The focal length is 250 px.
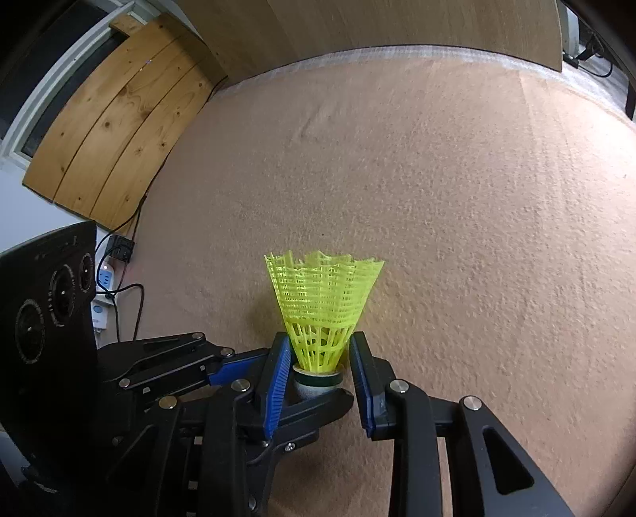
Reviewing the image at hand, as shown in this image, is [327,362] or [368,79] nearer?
[327,362]

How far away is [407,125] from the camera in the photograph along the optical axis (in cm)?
15.5

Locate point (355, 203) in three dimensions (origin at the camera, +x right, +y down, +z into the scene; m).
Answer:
(0.024, -0.048, 0.156)

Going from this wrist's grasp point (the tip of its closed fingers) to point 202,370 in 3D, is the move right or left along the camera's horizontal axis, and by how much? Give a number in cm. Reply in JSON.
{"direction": "left", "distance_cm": 6.2}

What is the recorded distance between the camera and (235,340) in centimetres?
17.0

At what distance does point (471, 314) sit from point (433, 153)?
0.109 m

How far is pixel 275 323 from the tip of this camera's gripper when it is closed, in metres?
0.042

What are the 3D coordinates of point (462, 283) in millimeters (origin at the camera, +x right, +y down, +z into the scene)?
(76, 4, 114)

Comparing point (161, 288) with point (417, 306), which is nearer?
point (417, 306)

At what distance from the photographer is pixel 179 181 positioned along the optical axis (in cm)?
30.0

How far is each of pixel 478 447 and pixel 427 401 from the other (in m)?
0.025

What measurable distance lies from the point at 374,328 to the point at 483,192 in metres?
0.107

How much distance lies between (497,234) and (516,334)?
0.056 m

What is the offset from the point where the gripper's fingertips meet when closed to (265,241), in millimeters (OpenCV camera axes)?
(-42, -63, 53)

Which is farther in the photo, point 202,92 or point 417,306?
point 202,92

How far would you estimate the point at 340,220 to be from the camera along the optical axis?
6.22 inches

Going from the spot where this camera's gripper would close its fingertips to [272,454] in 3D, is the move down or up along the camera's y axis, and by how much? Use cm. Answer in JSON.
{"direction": "down", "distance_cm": 2.5}

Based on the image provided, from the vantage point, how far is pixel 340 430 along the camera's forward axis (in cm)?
12.0

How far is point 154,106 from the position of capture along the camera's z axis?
0.308 meters

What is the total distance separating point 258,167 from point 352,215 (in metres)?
0.121

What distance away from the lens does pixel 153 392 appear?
90 mm

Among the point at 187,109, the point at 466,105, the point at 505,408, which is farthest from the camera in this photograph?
the point at 187,109

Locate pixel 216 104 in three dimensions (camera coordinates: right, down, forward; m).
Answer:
(-0.196, -0.329, 0.354)

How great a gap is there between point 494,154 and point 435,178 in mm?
51

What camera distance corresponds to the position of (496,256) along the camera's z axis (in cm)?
10.8

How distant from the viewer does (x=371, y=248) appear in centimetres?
14.3

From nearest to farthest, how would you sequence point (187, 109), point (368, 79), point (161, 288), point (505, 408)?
point (505, 408) < point (368, 79) < point (161, 288) < point (187, 109)
